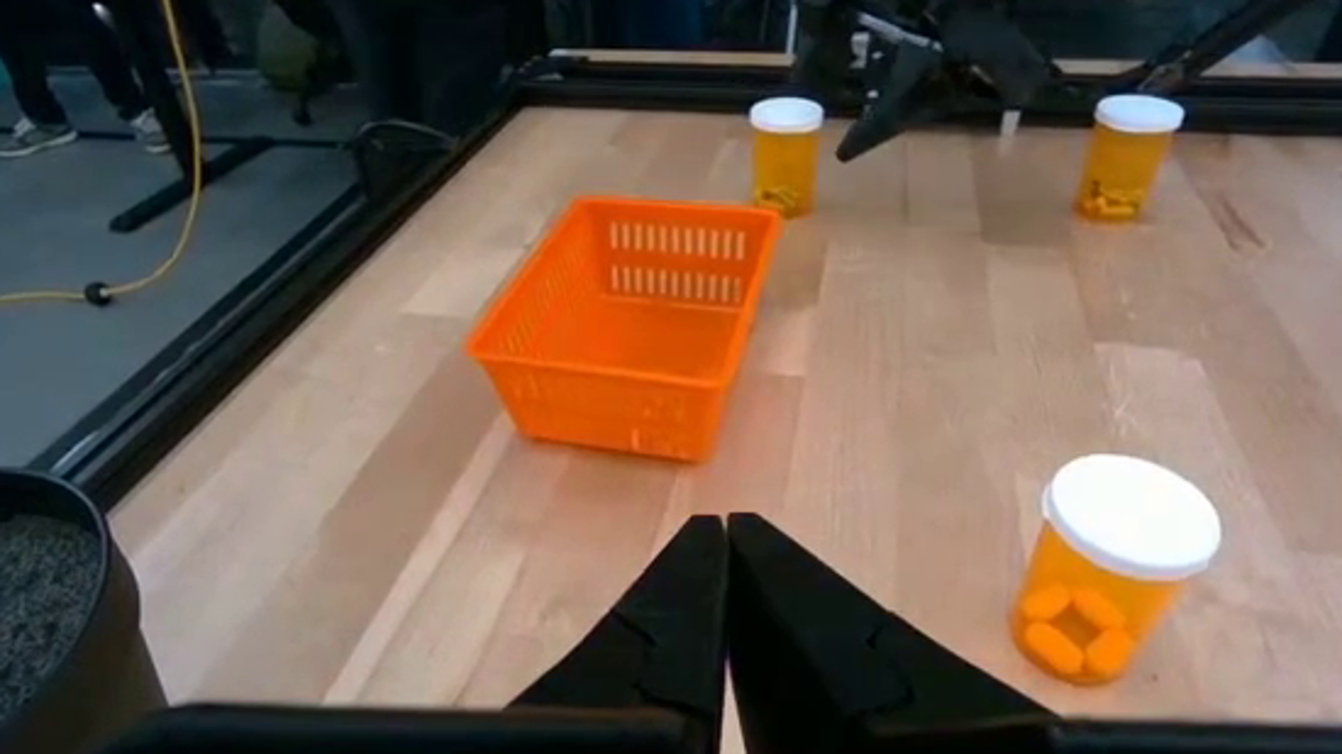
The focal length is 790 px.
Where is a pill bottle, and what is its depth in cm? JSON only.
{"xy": [1128, 530], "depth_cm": 23.0}
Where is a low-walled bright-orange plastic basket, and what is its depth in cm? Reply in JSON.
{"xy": [608, 342], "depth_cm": 42.3}
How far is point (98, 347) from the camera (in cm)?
193.5
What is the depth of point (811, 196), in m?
0.531
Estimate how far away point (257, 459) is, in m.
0.364
